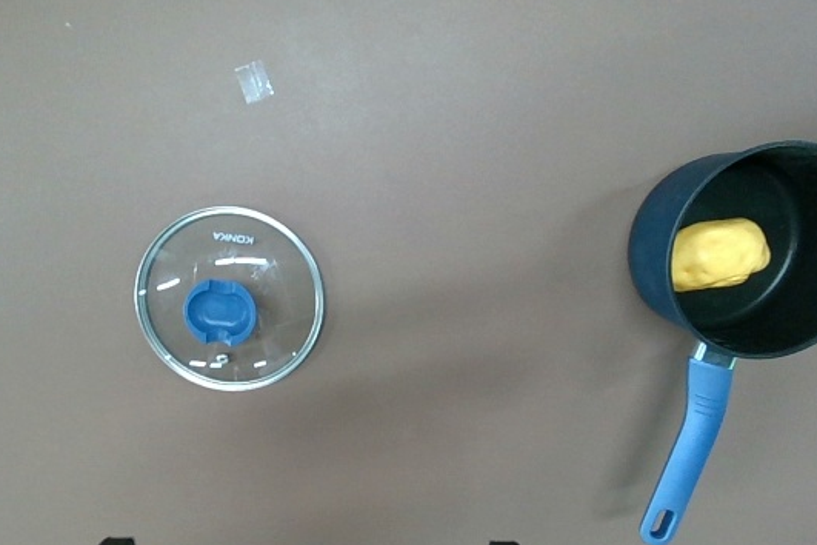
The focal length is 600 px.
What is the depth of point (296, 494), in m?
0.59
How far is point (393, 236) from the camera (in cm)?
53.6
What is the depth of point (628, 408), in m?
0.58
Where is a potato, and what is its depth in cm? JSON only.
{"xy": [720, 253], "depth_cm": 49.6}
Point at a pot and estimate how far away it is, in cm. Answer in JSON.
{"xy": [779, 313], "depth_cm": 52.2}
